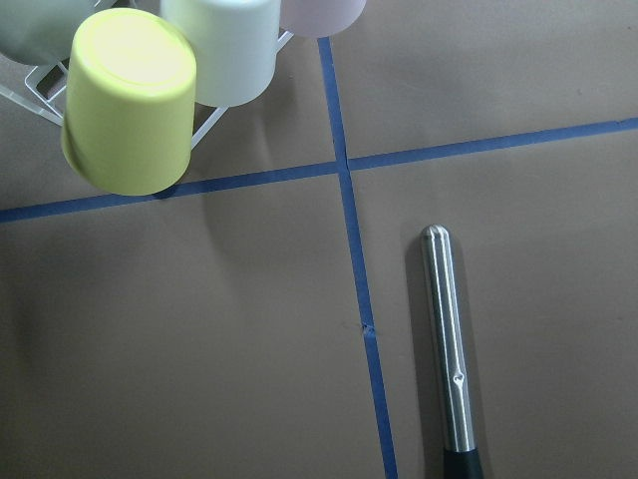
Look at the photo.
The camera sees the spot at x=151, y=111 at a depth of 22.6 centimetres.
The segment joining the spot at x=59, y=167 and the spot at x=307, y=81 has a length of 21.0 centimetres.
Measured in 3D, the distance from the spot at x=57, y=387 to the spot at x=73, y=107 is 23.7 centimetres.
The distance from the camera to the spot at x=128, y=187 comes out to 26.8 centimetres.
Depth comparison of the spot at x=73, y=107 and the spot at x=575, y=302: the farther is the spot at x=575, y=302.
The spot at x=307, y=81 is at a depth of 37.8 centimetres.
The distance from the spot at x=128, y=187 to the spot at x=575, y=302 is 34.8 centimetres.
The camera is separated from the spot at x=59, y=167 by 36.8 centimetres.
